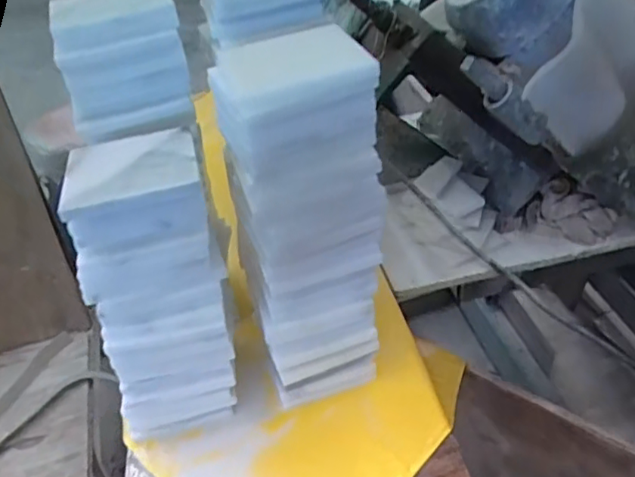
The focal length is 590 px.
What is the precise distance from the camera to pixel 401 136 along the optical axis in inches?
35.03

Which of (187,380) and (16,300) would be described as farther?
(16,300)

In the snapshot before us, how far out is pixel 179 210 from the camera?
443mm

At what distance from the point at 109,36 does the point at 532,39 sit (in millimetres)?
470

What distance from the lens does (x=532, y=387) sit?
57.46 inches

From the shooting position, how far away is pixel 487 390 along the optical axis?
0.801 meters

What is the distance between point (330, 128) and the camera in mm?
423

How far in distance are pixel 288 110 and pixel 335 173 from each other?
0.199 feet

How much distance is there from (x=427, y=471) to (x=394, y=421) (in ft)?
0.200

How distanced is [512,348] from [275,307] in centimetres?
105.1

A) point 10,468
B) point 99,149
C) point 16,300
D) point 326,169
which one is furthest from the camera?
point 16,300

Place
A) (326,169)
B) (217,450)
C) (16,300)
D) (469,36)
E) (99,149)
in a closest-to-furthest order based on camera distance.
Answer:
1. (326,169)
2. (99,149)
3. (217,450)
4. (469,36)
5. (16,300)

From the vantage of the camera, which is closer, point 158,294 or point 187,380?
point 158,294

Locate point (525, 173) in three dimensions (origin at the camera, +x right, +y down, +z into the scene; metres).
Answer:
(0.298, -0.094, 0.848)

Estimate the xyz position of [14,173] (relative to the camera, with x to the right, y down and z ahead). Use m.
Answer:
(-0.648, -0.140, 1.264)

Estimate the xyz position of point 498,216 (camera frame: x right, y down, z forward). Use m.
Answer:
(0.268, -0.033, 0.873)

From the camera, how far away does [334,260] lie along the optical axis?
493mm

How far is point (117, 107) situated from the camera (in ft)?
1.626

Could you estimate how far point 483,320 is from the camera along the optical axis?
55.08 inches

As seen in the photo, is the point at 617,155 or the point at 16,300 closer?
the point at 617,155

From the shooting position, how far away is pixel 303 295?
0.512 m

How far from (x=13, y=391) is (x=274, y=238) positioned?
3.845 feet

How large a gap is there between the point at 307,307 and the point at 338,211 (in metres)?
0.104
